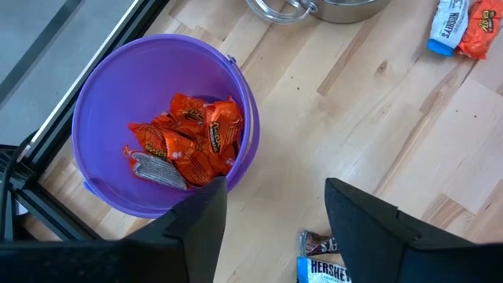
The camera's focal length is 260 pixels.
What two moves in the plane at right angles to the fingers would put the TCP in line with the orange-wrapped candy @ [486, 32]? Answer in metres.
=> 0.241 m to the right / 0.075 m up
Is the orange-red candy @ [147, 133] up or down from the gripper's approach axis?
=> down
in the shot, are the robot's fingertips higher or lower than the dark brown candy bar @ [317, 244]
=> higher
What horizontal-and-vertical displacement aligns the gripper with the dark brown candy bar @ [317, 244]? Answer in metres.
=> 0.057 m to the right / 0.138 m down
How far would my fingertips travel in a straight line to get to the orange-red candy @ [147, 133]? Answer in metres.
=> 0.196 m
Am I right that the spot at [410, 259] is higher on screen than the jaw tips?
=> no
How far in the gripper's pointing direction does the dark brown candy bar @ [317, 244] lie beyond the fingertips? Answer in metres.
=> 0.122 m
